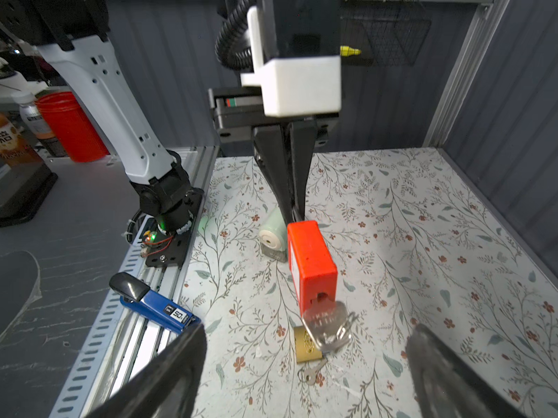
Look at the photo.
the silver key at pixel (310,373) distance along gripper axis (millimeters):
143
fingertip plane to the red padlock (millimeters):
43
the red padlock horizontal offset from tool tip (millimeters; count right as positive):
2
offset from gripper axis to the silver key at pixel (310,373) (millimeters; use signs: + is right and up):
5, -280
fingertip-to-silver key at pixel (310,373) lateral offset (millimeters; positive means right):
5
